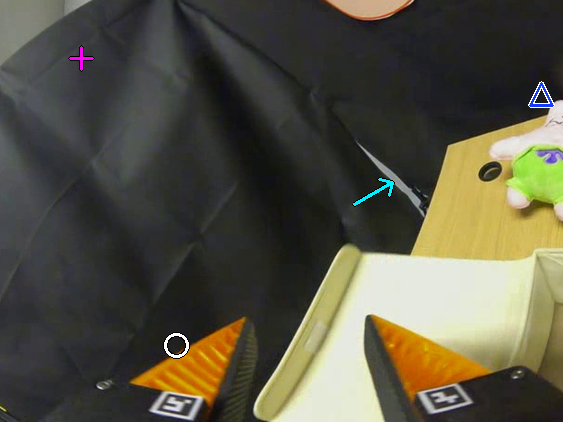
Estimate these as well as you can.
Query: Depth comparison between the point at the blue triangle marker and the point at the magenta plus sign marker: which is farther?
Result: point at the magenta plus sign marker
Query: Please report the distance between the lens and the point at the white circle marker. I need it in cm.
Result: 72.5
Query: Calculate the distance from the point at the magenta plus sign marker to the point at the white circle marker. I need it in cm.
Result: 104.9
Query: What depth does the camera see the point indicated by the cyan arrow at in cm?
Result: 103.7
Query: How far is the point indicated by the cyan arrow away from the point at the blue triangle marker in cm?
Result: 63.0
